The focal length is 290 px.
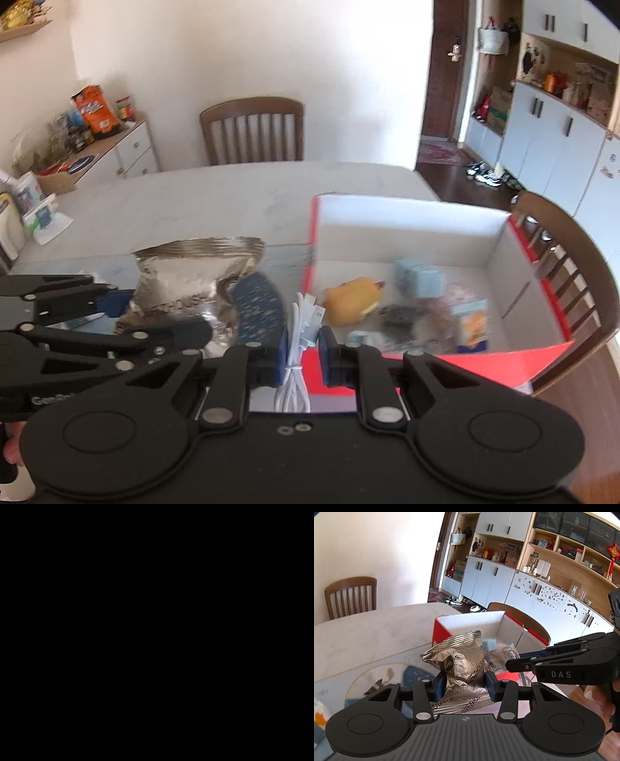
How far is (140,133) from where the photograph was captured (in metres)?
1.051

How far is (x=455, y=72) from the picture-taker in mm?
2166

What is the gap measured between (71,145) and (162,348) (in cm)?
128.5

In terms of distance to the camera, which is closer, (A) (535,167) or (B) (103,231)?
(B) (103,231)

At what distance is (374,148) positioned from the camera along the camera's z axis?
1.273 metres

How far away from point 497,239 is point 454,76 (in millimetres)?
2935

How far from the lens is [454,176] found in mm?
2166

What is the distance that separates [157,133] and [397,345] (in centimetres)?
136.8

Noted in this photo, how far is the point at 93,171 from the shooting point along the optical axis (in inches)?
30.20

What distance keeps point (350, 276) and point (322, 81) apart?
1023 mm

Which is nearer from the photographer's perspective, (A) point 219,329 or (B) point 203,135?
(A) point 219,329

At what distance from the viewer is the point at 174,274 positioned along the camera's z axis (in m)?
0.162

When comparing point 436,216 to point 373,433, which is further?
point 436,216

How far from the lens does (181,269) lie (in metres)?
0.164

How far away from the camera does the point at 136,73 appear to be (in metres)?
0.915

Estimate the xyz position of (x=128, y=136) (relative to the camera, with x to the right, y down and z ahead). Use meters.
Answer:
(-0.732, -0.546, 0.961)

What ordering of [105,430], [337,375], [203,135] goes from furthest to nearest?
1. [203,135]
2. [337,375]
3. [105,430]

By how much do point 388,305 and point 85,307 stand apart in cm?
33.2

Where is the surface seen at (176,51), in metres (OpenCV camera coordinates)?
(-0.534, -0.906, 0.881)

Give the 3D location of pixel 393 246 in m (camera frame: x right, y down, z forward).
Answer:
(0.126, -0.028, 0.395)

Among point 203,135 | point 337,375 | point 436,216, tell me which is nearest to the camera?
point 337,375

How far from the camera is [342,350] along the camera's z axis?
102mm

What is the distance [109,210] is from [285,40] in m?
0.931
